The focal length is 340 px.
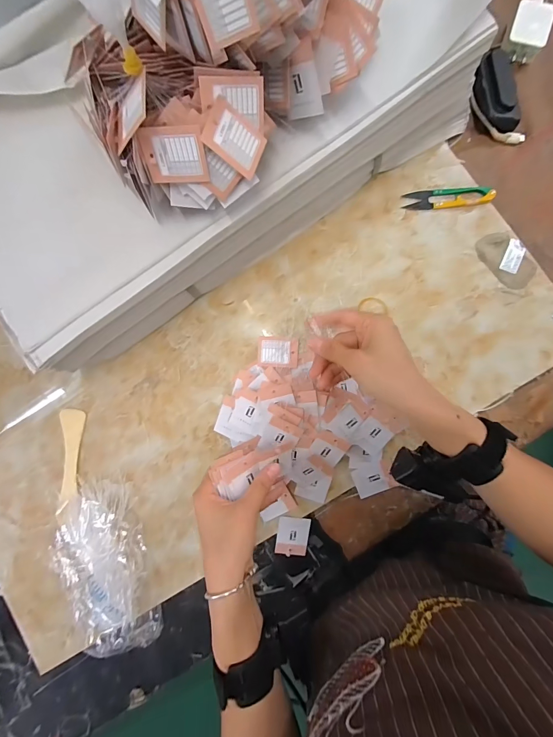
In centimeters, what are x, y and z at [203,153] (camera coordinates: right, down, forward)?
(-5.8, -17.2, 26.9)

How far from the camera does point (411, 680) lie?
0.223 m

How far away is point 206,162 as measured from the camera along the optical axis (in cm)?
27.5

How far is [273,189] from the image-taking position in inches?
13.12

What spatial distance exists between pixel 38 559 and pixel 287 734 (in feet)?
1.193

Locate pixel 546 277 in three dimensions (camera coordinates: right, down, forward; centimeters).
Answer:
(32.0, -10.8, 39.9)

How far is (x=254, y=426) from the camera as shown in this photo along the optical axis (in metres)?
0.399

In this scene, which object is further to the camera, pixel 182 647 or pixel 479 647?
pixel 182 647

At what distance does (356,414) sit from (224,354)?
7.12 inches

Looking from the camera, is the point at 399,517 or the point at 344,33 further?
the point at 399,517

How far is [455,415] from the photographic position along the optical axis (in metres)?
0.276

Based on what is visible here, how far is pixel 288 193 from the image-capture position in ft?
1.130

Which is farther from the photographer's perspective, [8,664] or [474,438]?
[8,664]

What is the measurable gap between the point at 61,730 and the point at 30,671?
0.085 m

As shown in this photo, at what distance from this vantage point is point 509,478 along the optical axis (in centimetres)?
29.6

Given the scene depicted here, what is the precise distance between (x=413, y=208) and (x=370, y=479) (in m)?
0.338

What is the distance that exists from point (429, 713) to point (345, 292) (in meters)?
0.372

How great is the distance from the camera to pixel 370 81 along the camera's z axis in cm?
32.8

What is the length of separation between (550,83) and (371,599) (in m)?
0.641

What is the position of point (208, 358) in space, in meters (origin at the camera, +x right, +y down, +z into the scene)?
(-0.089, -0.013, 0.439)

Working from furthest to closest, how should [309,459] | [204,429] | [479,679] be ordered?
[204,429] > [309,459] > [479,679]

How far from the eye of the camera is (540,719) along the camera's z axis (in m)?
0.166

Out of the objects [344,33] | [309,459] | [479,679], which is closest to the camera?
[479,679]
